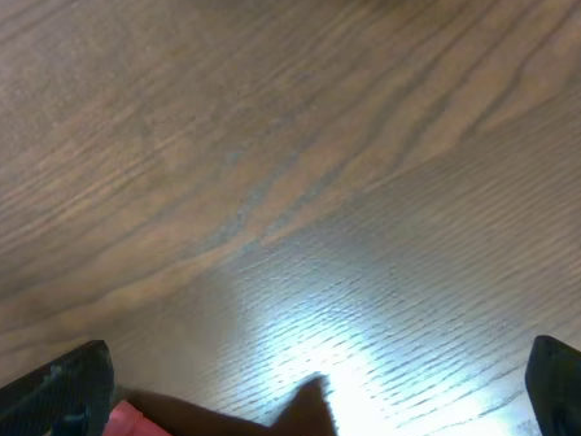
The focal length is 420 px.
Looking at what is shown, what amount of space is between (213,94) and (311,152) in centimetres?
7.1

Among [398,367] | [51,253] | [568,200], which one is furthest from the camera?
[51,253]

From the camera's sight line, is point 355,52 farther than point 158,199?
No

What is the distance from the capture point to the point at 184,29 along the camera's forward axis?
0.861ft

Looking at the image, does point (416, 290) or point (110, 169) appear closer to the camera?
point (416, 290)

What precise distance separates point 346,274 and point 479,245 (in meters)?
0.08

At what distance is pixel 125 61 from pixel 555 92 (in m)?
0.26

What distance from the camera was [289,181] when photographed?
0.869 feet

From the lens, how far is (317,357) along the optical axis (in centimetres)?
27.8

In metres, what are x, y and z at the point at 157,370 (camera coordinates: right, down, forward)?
(-0.092, 0.106, 0.298)

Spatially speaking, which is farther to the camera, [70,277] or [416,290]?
[70,277]

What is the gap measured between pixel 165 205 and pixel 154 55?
0.10 metres

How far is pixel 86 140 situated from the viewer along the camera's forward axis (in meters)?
0.28

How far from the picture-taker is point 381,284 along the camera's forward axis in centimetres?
26.4

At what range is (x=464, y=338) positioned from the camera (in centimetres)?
26.1

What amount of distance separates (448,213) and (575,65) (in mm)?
110

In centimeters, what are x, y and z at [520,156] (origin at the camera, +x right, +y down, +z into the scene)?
(13.7, -3.7, 24.1)

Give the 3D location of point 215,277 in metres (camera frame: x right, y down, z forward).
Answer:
(-0.049, 0.039, 0.281)

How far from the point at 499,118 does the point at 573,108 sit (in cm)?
4.2

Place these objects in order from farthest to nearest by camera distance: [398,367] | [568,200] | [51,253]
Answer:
[51,253]
[398,367]
[568,200]

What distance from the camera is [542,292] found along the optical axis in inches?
9.81

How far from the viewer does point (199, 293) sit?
28.5 centimetres

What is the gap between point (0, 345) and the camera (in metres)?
0.31
